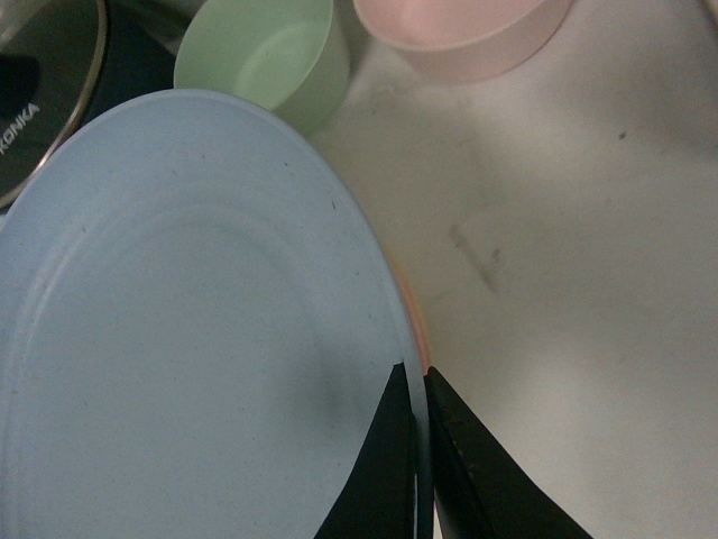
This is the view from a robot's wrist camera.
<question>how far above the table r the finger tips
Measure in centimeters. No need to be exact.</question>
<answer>12 cm</answer>
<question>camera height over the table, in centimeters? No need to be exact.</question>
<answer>21 cm</answer>
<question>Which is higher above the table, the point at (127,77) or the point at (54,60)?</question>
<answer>the point at (54,60)</answer>
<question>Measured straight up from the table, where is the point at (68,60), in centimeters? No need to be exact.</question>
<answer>9 cm</answer>
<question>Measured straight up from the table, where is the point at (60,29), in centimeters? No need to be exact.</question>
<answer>9 cm</answer>
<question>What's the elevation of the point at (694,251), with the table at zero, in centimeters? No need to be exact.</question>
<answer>0 cm</answer>
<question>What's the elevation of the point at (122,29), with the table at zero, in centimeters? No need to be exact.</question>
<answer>7 cm</answer>
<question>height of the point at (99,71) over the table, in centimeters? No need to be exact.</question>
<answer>8 cm</answer>
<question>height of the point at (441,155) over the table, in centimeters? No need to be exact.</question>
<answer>0 cm</answer>
